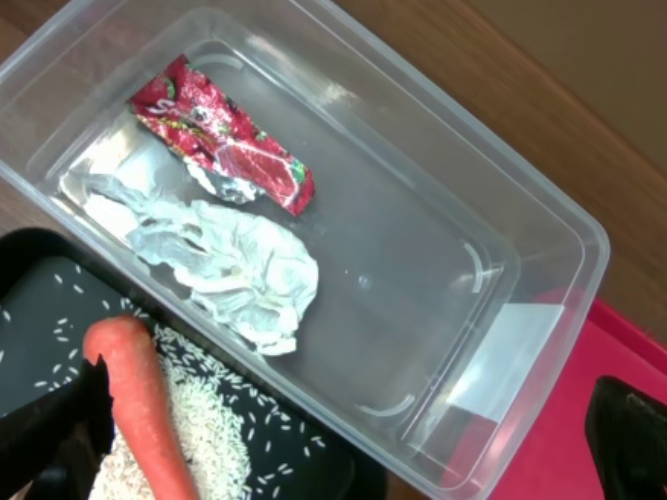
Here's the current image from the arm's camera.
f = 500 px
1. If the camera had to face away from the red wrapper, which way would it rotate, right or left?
right
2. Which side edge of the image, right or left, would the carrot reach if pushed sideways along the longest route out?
right
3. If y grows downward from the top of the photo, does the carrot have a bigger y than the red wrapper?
yes
